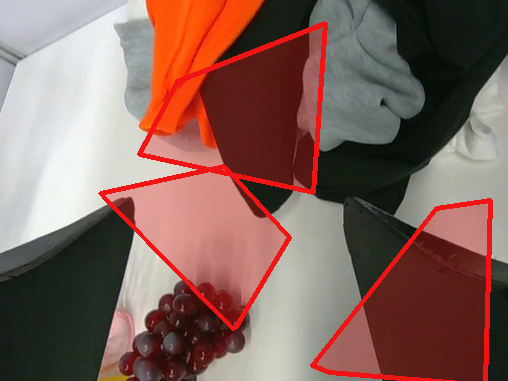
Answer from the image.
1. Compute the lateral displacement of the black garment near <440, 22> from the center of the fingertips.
3.9 inches right
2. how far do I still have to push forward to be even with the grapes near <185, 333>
roughly 0.2 inches
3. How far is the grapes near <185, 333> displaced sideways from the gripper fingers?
1.9 inches left
